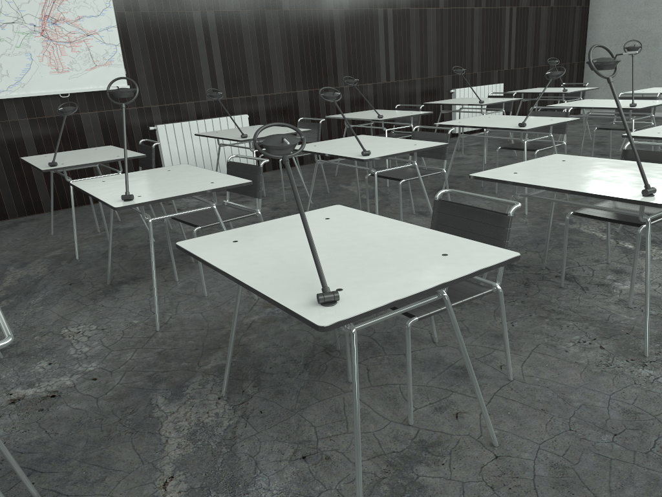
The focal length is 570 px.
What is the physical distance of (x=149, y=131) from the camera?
232 inches

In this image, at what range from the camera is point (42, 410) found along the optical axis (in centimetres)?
224

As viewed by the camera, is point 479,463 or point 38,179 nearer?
point 479,463

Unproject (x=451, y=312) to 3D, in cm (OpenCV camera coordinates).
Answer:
(36, 19, 169)

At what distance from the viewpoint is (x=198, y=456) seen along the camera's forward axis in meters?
1.92

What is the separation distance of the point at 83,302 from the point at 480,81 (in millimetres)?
7026

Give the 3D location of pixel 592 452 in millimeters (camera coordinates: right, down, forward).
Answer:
(824, 643, 1807)

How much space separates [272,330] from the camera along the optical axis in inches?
109

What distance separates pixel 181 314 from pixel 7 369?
82 centimetres

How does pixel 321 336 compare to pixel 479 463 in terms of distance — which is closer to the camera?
pixel 479 463

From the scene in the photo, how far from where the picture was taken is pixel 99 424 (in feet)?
6.97

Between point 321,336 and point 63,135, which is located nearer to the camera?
point 321,336

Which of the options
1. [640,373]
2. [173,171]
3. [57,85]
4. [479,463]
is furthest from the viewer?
[57,85]

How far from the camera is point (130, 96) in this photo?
2.73 meters

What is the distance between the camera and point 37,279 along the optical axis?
369 centimetres

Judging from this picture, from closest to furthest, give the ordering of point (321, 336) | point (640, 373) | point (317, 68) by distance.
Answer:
point (640, 373) < point (321, 336) < point (317, 68)

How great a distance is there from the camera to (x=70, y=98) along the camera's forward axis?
5.41 metres

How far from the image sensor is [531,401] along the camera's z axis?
2.08 metres

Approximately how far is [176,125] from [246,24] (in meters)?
1.39

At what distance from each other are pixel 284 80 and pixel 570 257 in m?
4.31

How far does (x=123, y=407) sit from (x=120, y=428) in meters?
0.14

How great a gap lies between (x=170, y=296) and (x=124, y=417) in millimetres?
1172

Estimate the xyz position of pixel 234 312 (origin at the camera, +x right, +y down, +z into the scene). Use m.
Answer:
(-0.35, 0.23, 2.07)
